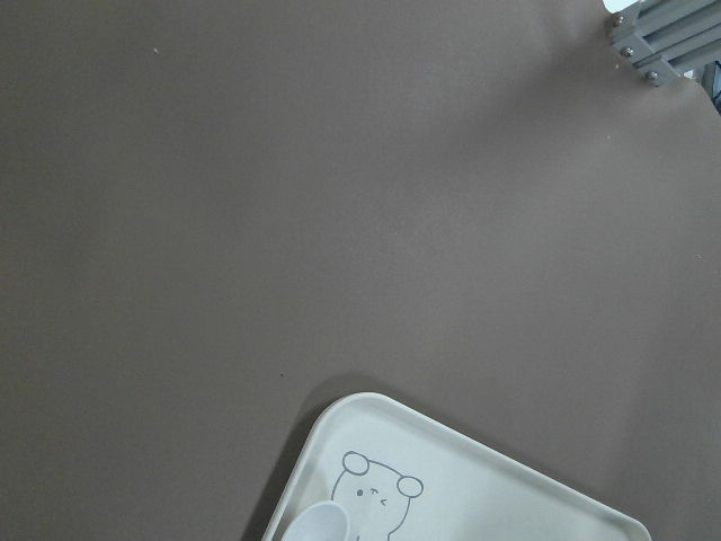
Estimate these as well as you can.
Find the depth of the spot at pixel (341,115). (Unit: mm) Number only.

320

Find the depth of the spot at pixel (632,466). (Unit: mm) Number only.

410

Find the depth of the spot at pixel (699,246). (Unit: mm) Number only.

466

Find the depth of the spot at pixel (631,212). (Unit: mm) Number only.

429

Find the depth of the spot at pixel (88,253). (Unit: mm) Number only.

255

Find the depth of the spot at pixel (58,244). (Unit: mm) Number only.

250

